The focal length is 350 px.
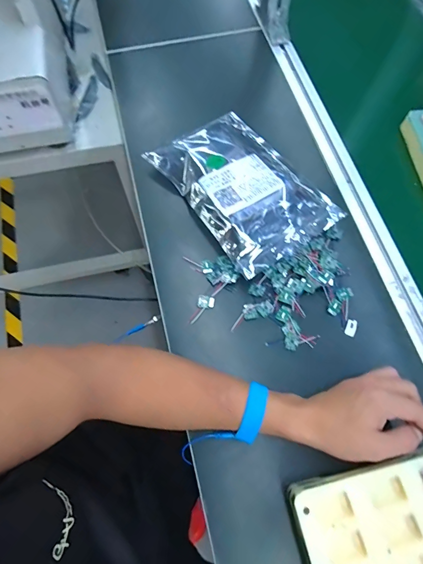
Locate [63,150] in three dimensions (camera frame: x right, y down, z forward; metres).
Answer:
(-0.279, -0.249, 0.652)

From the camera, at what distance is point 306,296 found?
453 mm

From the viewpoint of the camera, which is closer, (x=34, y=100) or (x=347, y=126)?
(x=34, y=100)

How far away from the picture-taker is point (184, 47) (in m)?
0.651

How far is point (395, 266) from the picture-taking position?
47.3 cm

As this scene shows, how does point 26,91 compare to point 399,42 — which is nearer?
point 26,91

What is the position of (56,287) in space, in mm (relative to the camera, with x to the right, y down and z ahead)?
(-524, 18, 1167)

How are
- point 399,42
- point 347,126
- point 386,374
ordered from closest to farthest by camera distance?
point 386,374
point 399,42
point 347,126

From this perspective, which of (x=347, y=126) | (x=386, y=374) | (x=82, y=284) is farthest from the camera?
(x=82, y=284)

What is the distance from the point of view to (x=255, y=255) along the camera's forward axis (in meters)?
0.442

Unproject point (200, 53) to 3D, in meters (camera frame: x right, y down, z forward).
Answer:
(-0.021, -0.436, 0.659)

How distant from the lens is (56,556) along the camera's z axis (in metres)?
0.247

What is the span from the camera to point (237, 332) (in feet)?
1.445

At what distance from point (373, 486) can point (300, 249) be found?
0.276 metres

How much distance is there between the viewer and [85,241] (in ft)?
5.201

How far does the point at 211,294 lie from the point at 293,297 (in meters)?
0.108

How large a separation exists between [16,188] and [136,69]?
3.100 feet

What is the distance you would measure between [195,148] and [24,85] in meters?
0.276

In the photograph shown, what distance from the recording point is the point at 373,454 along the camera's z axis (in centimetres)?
33.9

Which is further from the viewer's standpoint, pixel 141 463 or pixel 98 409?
pixel 141 463

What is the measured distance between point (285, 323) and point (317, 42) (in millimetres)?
927

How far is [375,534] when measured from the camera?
321mm

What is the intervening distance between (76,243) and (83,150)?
39.38 inches
